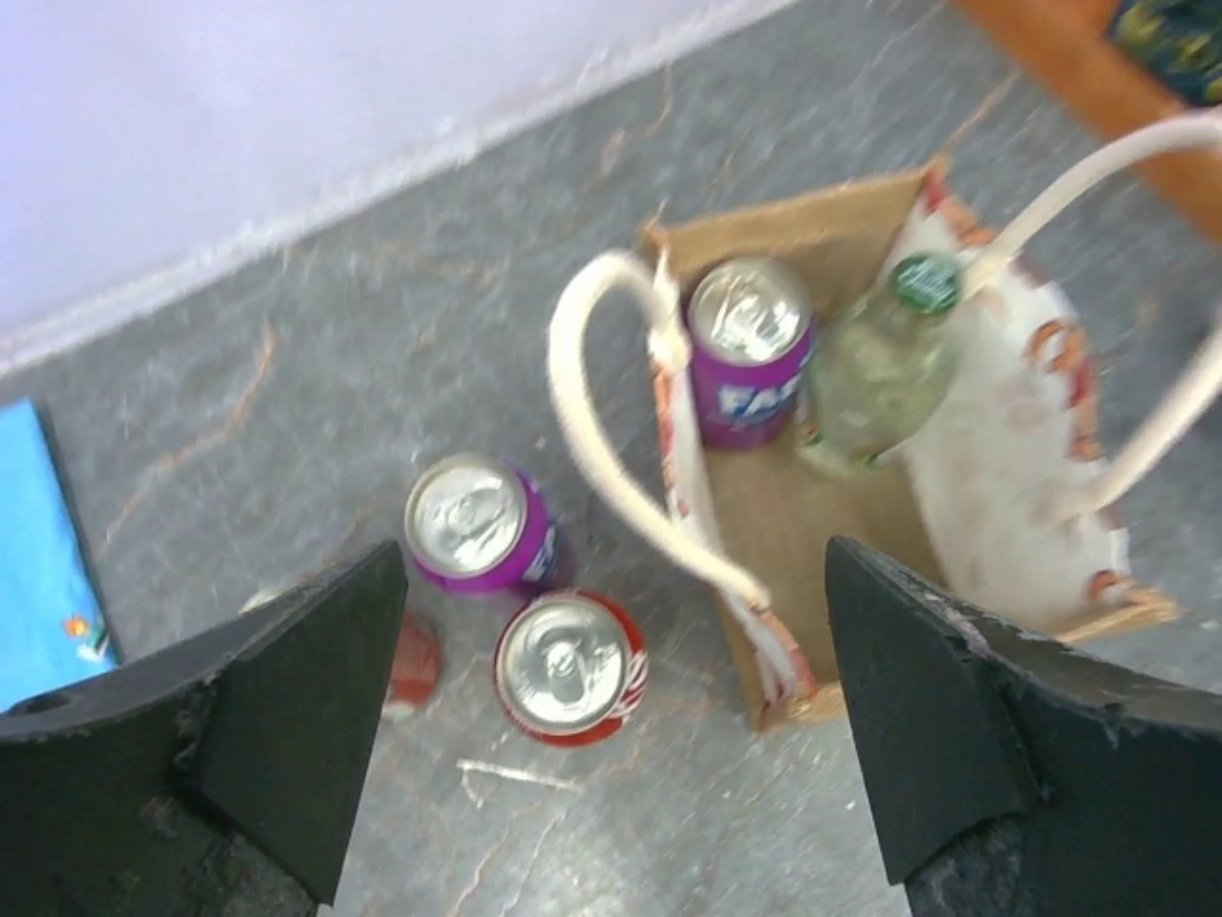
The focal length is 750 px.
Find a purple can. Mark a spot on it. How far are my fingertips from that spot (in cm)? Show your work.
Where the fingertips would meet: at (610, 553), depth ~ 14.9 cm
Purple can: at (478, 532), depth ~ 32.5 cm
Ahead = object depth - fingertip depth = 32.5 - 14.9 = 17.6 cm
Right of the fingertips ~ -6.0 cm
Down from the fingertips ~ 1.4 cm
Total distance = sqrt(ahead**2 + right**2 + down**2) = sqrt(17.6**2 + (-6.0)**2 + 1.4**2) = 18.6 cm
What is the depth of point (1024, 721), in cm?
7.5
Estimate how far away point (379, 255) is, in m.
0.509
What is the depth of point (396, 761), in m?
0.402
